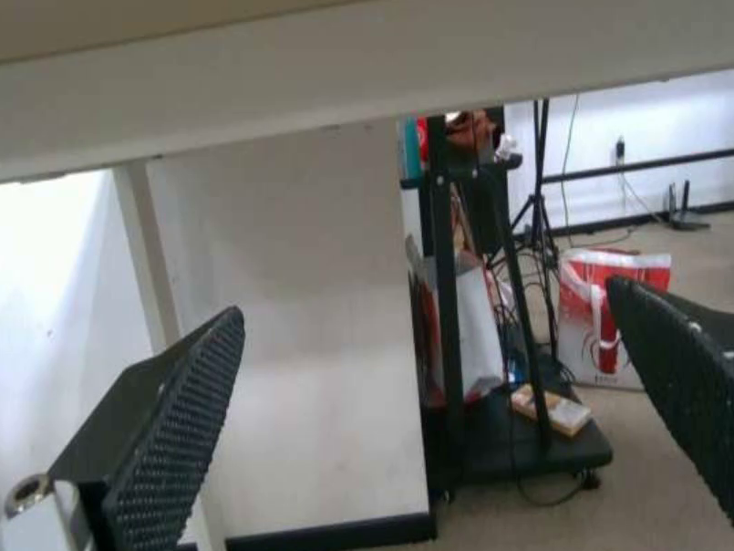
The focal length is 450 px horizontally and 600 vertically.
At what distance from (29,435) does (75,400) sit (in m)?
0.12

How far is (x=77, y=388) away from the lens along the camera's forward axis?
932 mm

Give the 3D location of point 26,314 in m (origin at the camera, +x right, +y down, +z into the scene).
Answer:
(-0.675, 0.058, 0.903)

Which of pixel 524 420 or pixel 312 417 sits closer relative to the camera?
pixel 312 417

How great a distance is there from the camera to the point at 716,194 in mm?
2857

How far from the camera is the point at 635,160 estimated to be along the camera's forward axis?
2887 millimetres

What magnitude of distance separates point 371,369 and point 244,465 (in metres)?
0.32

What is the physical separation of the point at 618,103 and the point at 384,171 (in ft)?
8.70

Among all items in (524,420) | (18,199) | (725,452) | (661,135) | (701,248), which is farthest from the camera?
(661,135)

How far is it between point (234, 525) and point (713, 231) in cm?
288.1

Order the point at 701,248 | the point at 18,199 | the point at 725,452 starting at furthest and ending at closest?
the point at 701,248 > the point at 18,199 > the point at 725,452

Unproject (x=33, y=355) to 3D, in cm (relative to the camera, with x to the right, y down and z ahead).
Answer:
(-67.5, 12.1, 92.0)

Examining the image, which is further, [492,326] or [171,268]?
[492,326]

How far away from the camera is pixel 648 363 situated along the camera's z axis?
0.10 metres

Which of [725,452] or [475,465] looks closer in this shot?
[725,452]

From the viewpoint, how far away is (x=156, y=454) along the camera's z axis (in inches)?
2.99

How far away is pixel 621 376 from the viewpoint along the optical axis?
4.302 ft

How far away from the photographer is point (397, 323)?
886 millimetres

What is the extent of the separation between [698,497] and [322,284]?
2.925ft

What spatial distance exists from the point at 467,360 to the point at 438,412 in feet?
0.56

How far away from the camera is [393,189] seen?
0.83 m

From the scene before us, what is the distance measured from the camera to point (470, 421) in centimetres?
116.2

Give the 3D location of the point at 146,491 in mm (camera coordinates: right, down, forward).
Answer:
(-36, 26, 73)
